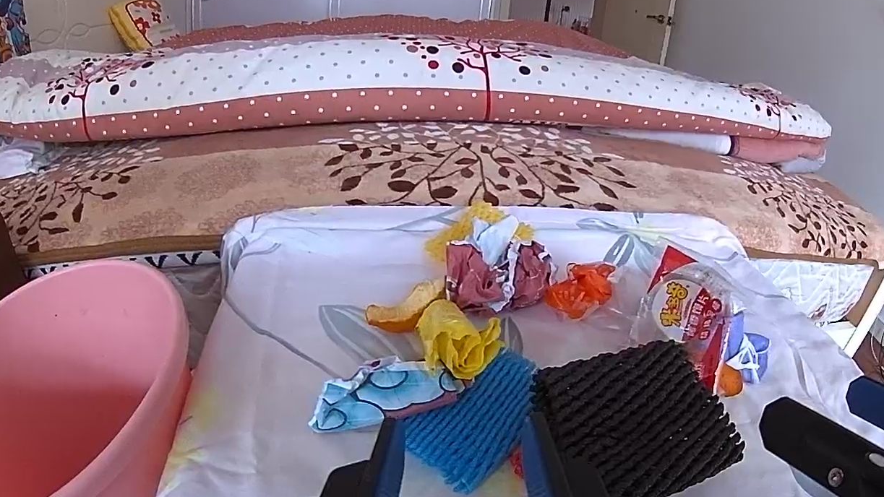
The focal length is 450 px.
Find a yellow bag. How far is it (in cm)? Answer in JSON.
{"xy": [456, 340], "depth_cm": 20.0}
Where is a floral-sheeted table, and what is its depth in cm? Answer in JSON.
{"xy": [288, 360], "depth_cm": 24.6}
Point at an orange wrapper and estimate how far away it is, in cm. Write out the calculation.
Pixel: (580, 287)
Edges: (565, 272), (603, 305)
Span in pixels = √((603 - 565)² + (305 - 272)²) = 50 px
Real span ≈ 3.4 cm
Distance = focal length × real span / span in pixels = 450 × 3.4 / 50 = 30.6 cm
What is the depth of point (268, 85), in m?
0.501
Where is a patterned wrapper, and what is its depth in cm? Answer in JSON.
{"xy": [362, 395], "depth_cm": 20.6}
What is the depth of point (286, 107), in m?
0.520
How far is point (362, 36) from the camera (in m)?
0.550
